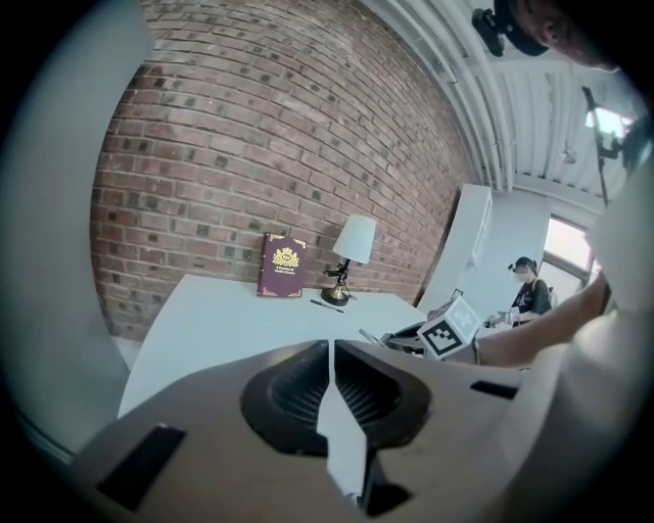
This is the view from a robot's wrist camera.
Input: Need depth of the spot at (x=406, y=265) from the camera.
Output: About 1.088 meters.
Input: Please tell me the depth of the spot at (x=361, y=300) as seen from the camera.
Output: About 0.776 meters.
Input: The spot at (x=298, y=257) is how far from the spot at (x=193, y=223)?
Output: About 0.392 meters.
Input: Which is the more faraway one, the spot at (x=405, y=177) or the spot at (x=439, y=222)?
Output: The spot at (x=439, y=222).
Input: I'm trying to figure out if the spot at (x=423, y=215) or the spot at (x=193, y=223) is closer to the camera. Which?
Output: The spot at (x=193, y=223).
Input: Depth reading at the spot at (x=298, y=257)?
Output: About 0.573 meters.
